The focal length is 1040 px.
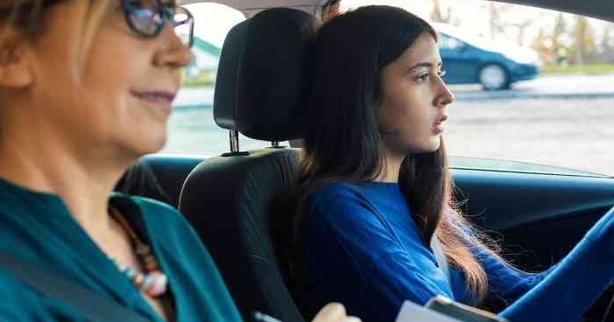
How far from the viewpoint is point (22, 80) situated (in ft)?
3.70

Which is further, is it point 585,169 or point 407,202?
point 585,169

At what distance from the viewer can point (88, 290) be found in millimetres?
1109

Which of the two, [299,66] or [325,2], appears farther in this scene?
[325,2]

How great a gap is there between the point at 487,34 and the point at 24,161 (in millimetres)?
3869

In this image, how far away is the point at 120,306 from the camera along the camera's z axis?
1129 mm

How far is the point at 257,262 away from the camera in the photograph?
2.03 meters

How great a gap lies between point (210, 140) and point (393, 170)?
70.5 inches

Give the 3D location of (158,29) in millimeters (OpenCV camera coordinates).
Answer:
(-166, -148, 1188)

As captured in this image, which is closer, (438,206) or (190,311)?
(190,311)

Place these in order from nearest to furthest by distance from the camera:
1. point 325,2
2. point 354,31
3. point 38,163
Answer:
point 38,163 < point 354,31 < point 325,2

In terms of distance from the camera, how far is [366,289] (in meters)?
1.90

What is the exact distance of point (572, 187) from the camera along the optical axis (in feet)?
9.14

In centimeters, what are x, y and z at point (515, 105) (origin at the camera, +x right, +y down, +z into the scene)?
(160, -43, 787)

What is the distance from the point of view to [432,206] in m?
2.25

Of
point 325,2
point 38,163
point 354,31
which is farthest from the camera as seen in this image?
point 325,2

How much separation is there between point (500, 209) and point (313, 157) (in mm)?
870

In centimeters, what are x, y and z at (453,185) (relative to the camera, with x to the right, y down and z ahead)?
(39, 6, 272)

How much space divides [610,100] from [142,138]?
25.3ft

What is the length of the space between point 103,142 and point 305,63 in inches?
41.1

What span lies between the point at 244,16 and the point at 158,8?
1.63 m

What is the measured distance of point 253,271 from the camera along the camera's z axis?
202 centimetres

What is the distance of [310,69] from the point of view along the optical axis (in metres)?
2.16
